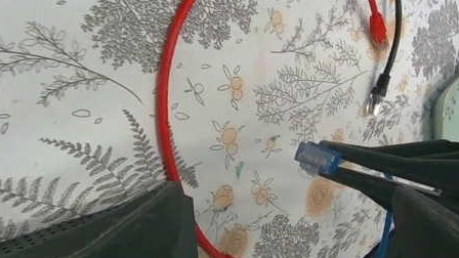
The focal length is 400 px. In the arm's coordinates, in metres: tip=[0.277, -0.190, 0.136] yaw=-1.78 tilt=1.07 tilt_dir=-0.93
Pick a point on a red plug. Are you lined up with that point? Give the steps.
Red plug: at (376, 23)
Where the gripper would land if lowered vertically: (125, 153)
Error right in the image ≈ 0.241 m
Error up in the image ≈ 0.094 m
Image right, in the arm's axes = (cos(yaw), sin(yaw)) = (cos(-1.78), sin(-1.78)) = (-0.208, -0.978)
Image up, in the arm's axes = (-sin(yaw), cos(yaw)) = (0.978, -0.208)
Move = error right * image right + error up * image up = 0.241 * (-0.208, -0.978) + 0.094 * (0.978, -0.208) = (0.042, -0.255) m
Goal = tip + move = (0.277, -0.190) + (0.042, -0.255) = (0.319, -0.445) m
Distance to move = sqrt(0.042^2 + (-0.255)^2) = 0.258 m
Lined up (within 0.02 m)? 0.258 >= 0.02, so no
